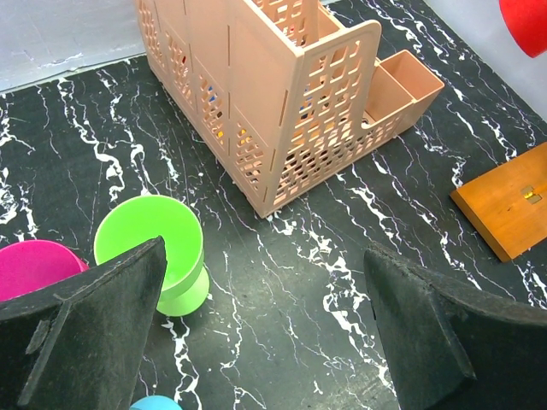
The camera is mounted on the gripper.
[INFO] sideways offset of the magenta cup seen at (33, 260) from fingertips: 182 mm left
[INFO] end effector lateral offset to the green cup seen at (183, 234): 73 mm left
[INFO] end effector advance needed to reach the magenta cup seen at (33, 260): 52 mm
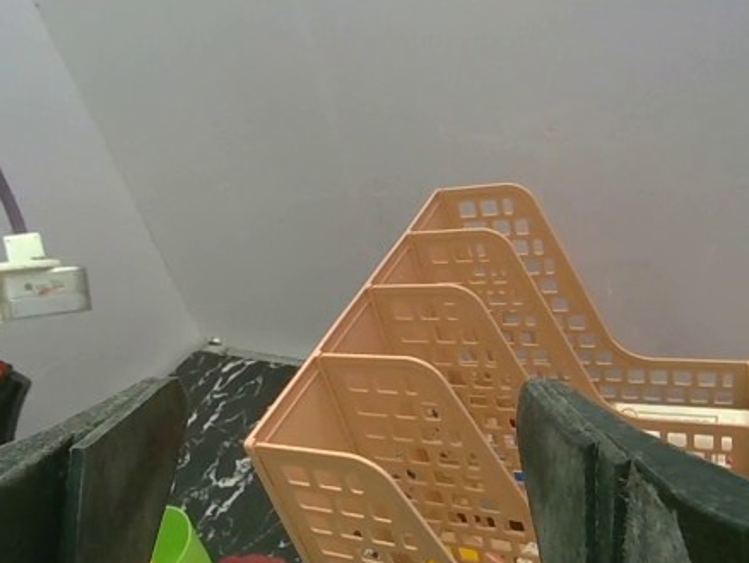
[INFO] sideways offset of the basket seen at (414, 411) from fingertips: 31 mm right
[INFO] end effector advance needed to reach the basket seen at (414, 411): 138 mm
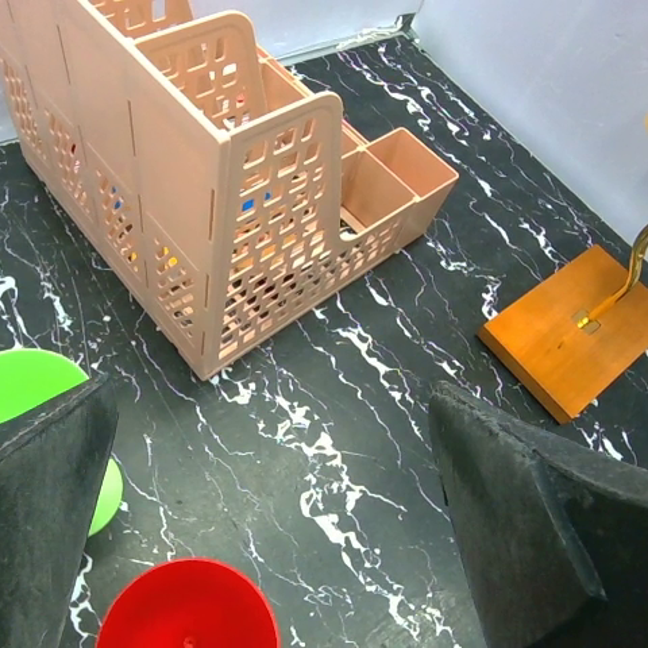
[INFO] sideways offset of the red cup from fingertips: 51 mm left
